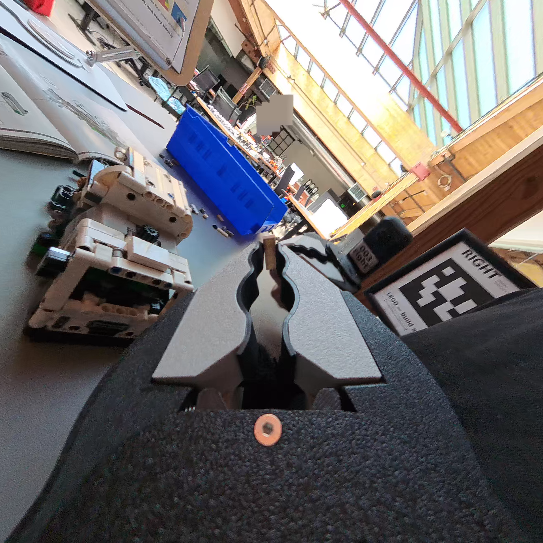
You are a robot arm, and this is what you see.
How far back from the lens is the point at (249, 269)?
0.4 ft.
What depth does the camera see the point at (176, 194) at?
0.6 ft.
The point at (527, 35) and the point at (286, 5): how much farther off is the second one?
5.3 ft.
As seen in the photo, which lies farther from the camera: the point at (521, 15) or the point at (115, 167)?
The point at (521, 15).
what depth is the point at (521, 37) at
10.5 ft.
